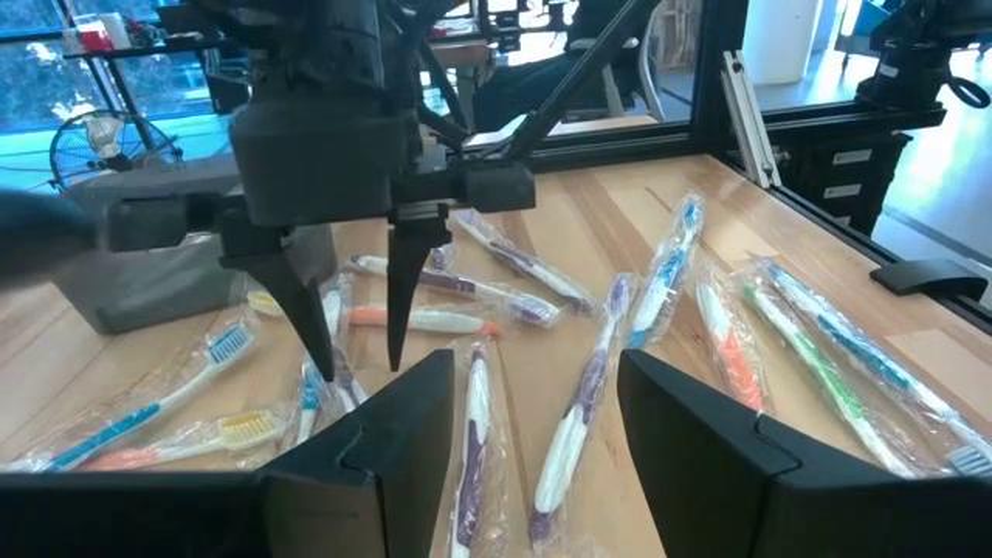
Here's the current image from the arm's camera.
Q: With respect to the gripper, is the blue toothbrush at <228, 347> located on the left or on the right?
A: Left
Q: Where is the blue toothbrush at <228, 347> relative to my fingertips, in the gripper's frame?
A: 18.4 cm left, 9.2 cm down, 18.9 cm forward
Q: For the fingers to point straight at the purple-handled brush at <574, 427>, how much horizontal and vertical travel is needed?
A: 2.6 cm right, 9.4 cm down
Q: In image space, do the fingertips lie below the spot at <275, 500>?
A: No
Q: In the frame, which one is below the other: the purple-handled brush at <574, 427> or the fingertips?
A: The purple-handled brush at <574, 427>
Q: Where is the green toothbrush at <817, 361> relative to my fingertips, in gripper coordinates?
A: 15.9 cm right, 7.4 cm down, 14.0 cm forward
